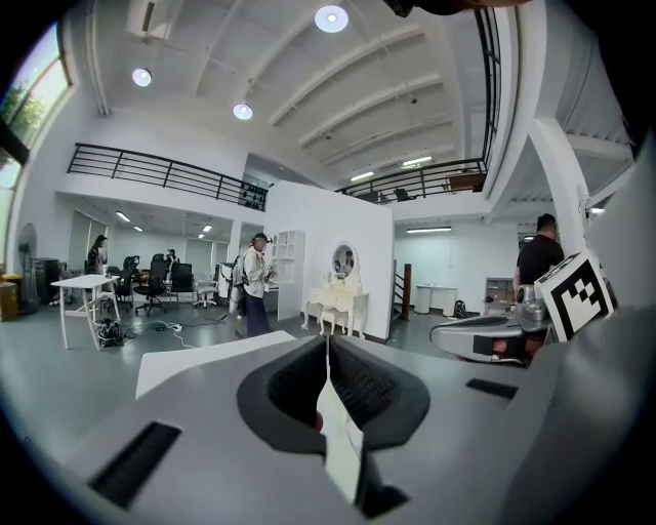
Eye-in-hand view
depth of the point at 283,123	18 feet
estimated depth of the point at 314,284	12 feet
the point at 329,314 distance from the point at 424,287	11 feet
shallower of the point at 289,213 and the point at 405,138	the point at 289,213
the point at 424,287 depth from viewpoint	15 feet
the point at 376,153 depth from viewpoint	22 feet
